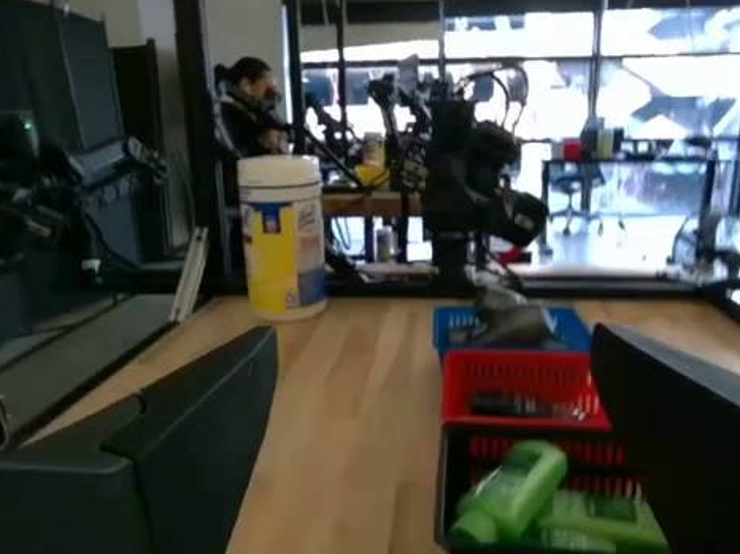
Input: Along the gripper's pointing direction, how far is the fingertip plane from the black basket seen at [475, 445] (centimetres)?
Output: 19.1cm
Input: Looking at the image, how far left or right of the fingertips is the green bottle seen at [504, 500] (centimetres)?
Output: right: 4.7cm
Input: Is the black basket leftward or rightward of the gripper?
Output: right
Input: Compute the depth of the green bottle seen at [504, 500] in camera coordinates. Report lengths in centimetres.
Output: 27.9cm
